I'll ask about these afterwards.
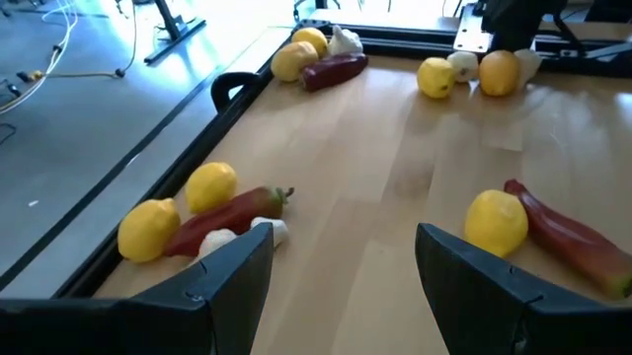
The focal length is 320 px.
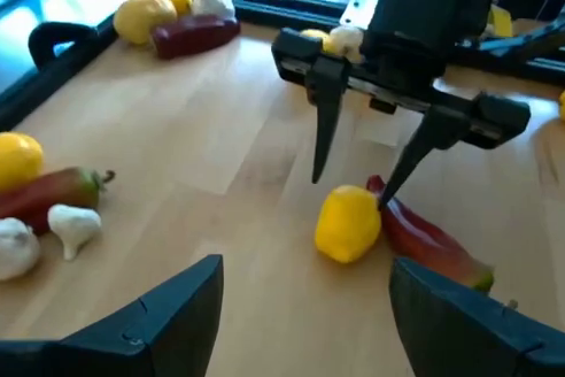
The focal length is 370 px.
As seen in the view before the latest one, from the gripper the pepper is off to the right.
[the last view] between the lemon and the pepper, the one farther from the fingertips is the lemon.
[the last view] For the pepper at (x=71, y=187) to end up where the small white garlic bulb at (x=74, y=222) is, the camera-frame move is 1 centimetre to the right, 3 centimetres down and 2 centimetres back.
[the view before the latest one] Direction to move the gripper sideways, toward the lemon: right.
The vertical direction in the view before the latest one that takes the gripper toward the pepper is down.
